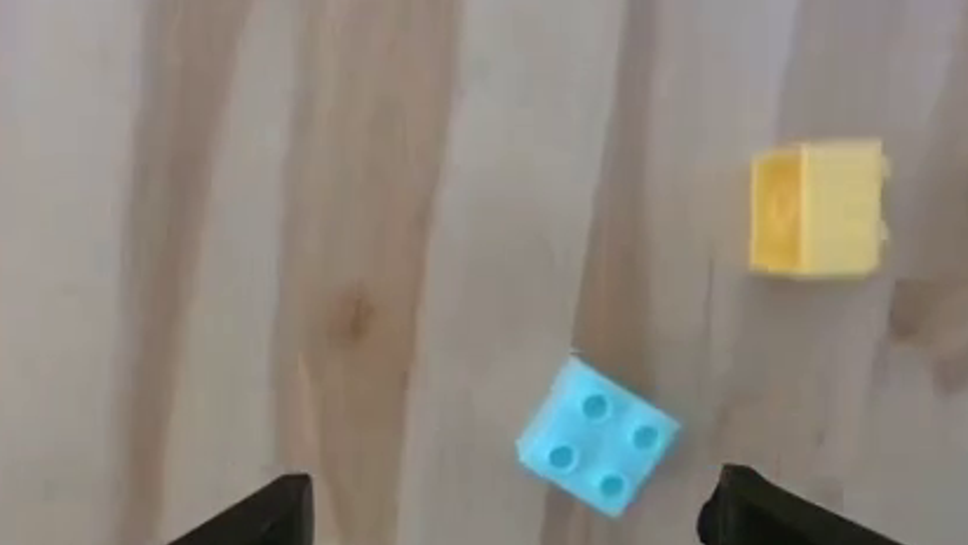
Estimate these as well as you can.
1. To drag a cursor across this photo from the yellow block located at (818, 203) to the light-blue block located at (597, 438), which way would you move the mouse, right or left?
left
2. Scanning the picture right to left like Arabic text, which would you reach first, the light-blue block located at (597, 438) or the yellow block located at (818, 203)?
the yellow block
